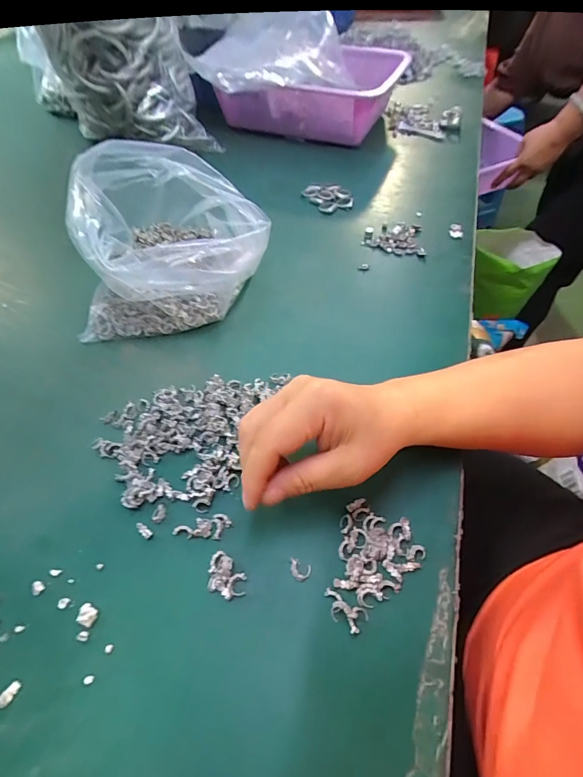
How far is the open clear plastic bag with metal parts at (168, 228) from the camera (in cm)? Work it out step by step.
Edge pixels: (66, 226), (271, 226)
Real size ~ 19.2 cm
Size in the image = 271 - 66 = 205 px
Focal length ~ 380 px
Distance = focal length * real size / size in the image = 380 * 19.2 / 205 = 35.6 cm
